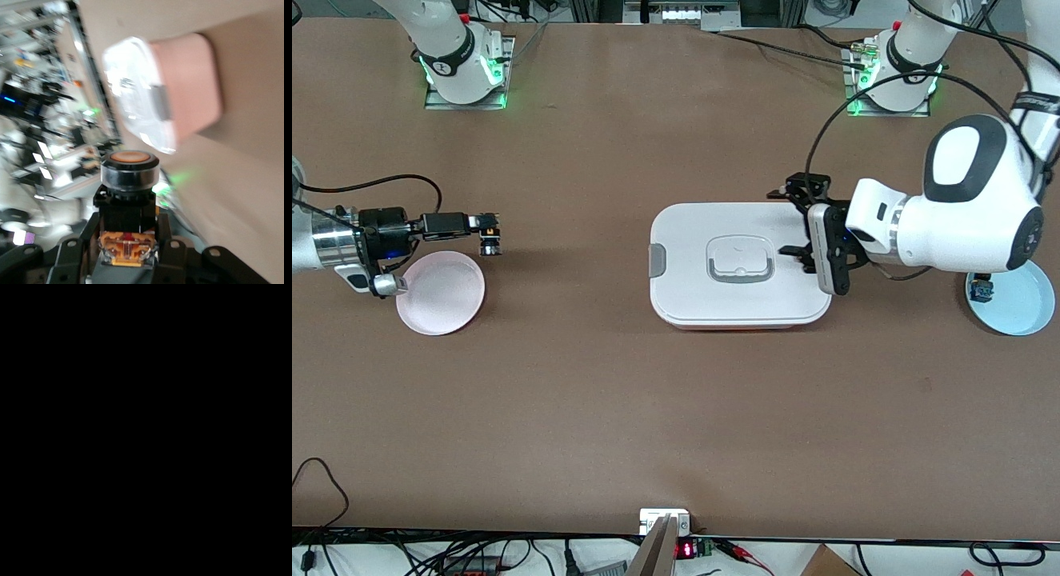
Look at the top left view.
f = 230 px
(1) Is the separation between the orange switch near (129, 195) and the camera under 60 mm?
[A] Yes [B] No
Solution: [B] No
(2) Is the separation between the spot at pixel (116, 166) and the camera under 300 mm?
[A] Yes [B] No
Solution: [A] Yes
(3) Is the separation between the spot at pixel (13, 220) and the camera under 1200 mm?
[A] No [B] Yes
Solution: [B] Yes
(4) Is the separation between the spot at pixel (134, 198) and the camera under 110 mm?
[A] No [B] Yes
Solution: [A] No
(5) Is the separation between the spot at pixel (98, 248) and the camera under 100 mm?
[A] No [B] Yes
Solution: [A] No
